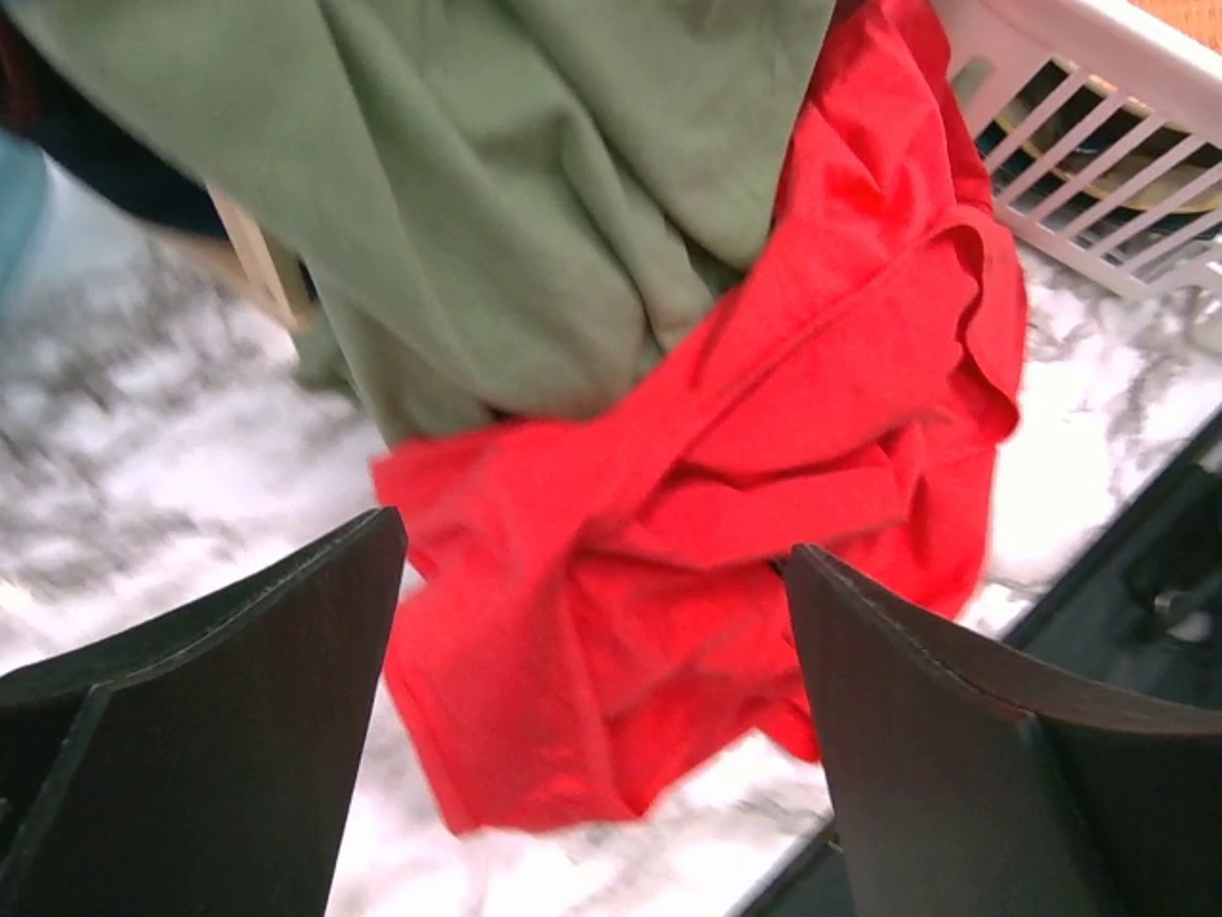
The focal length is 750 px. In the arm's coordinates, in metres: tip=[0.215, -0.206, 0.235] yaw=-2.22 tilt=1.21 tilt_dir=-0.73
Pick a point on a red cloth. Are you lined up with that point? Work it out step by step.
Red cloth: at (596, 639)
Going straight down, the gripper lands at: (527, 627)
Offset right in the picture ≈ 0.028 m
Offset up in the picture ≈ -0.001 m
Picture right, in the arm's axes = (cos(yaw), sin(yaw)) = (cos(-2.22), sin(-2.22)) = (-0.605, -0.797)
Picture up, in the arm's axes = (-sin(yaw), cos(yaw)) = (0.797, -0.605)
Move = offset right × picture right + offset up × picture up = 0.028 × (-0.605, -0.797) + (-0.001) × (0.797, -0.605) = (-0.018, -0.022) m
New position = tip + move = (0.215, -0.206) + (-0.018, -0.022) = (0.197, -0.228) m
Length of the move = √((-0.018)² + (-0.022)²) = 0.028 m
Lined up (within 0.02 m)? 0.028 ≥ 0.02, so no
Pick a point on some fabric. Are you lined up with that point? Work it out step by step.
Fabric: at (520, 191)
Going straight down, the gripper lands at: (527, 627)
Offset right in the picture ≈ -0.013 m
Offset up in the picture ≈ 0.126 m
Picture right, in the arm's axes = (cos(yaw), sin(yaw)) = (cos(-2.22), sin(-2.22)) = (-0.605, -0.797)
Picture up, in the arm's axes = (-sin(yaw), cos(yaw)) = (0.797, -0.605)
Move = offset right × picture right + offset up × picture up = -0.013 × (-0.605, -0.797) + 0.126 × (0.797, -0.605) = (0.108, -0.066) m
New position = tip + move = (0.215, -0.206) + (0.108, -0.066) = (0.323, -0.272) m
Length of the move = √(0.108² + (-0.066)²) = 0.127 m
Lined up (within 0.02 m)? 0.127 ≥ 0.02, so no
